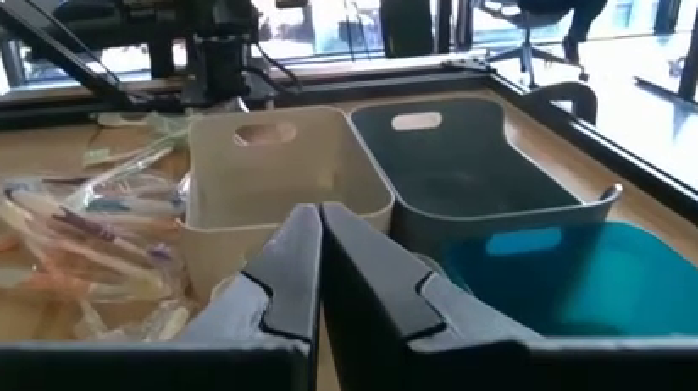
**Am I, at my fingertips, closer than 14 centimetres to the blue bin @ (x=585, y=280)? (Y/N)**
N.

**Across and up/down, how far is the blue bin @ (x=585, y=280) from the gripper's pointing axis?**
Right: 18.2 centimetres and down: 15.0 centimetres.

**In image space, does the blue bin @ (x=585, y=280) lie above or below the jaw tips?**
Below.

